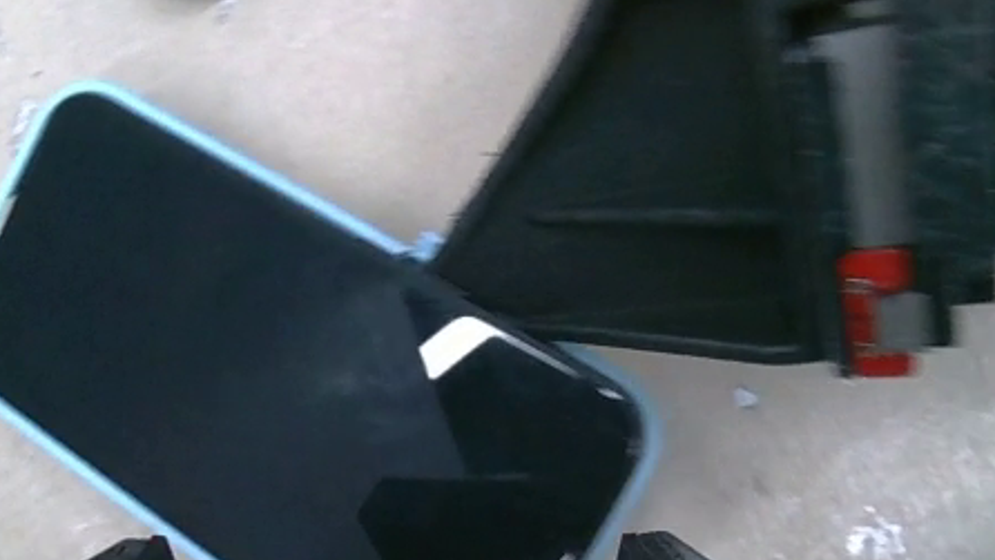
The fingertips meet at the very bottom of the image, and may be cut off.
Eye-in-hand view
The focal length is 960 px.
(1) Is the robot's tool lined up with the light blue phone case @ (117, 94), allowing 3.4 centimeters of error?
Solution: no
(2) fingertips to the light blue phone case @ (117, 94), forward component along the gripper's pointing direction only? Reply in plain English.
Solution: The light blue phone case @ (117, 94): 10.0 centimeters.
